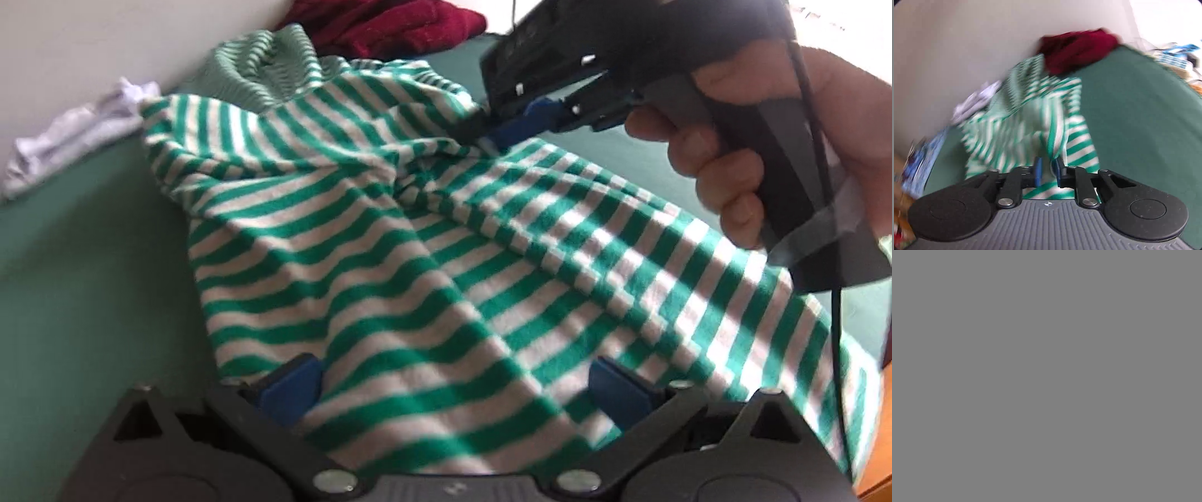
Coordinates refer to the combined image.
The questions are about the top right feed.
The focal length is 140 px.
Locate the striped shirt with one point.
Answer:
(1052, 138)

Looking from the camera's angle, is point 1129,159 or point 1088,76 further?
point 1088,76

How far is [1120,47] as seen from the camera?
0.307 meters

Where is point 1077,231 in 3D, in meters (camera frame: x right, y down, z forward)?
(0.010, 0.038, 0.040)

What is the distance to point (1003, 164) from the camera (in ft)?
0.579

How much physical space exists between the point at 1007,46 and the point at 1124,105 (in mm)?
492

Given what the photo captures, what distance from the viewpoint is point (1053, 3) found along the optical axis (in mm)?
376

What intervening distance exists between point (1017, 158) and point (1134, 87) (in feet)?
0.680

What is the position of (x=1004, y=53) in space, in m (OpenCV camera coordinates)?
(-0.180, -0.289, 0.495)

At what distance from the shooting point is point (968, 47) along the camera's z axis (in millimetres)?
448

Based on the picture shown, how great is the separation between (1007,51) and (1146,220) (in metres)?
0.601

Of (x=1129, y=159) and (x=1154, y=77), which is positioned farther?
(x=1154, y=77)

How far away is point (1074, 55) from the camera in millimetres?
303

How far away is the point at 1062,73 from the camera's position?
1.065 feet

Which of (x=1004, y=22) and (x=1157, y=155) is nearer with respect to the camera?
(x=1157, y=155)

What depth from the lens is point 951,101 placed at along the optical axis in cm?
59.9

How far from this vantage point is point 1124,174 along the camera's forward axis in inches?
4.77

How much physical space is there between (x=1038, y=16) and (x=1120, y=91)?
1.422 ft
